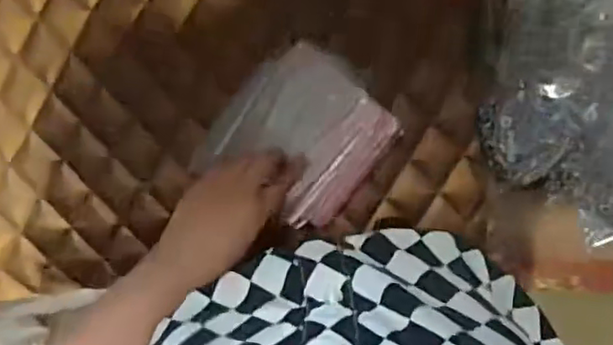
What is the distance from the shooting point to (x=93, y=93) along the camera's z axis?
0.595m

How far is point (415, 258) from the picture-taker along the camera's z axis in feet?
1.410

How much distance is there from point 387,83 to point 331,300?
0.279m

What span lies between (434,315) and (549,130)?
0.279m

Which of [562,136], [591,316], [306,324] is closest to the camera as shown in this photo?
[306,324]

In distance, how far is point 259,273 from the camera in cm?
43.3

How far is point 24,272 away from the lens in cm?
62.6

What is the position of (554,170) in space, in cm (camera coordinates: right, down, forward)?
(22.5, -0.2, 57.1)

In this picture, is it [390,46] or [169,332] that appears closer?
[169,332]

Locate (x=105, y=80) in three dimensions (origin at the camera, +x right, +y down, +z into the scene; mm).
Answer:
(-189, -86, 592)

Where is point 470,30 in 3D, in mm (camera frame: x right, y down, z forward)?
(149, -129, 573)

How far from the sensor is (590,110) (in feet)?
1.781

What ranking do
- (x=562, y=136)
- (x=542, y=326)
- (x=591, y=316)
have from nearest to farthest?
1. (x=542, y=326)
2. (x=562, y=136)
3. (x=591, y=316)

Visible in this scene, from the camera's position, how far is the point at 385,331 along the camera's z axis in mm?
338

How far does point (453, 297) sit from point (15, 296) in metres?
0.461

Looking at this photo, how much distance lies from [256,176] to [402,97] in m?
0.162

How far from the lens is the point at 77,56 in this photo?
0.591 meters

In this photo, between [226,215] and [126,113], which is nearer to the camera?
[226,215]

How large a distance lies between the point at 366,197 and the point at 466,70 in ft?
0.490

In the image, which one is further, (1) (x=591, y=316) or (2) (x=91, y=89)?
(1) (x=591, y=316)

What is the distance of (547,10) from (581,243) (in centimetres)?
22.7

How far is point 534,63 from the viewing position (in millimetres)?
554

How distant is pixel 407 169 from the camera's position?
1.970 ft
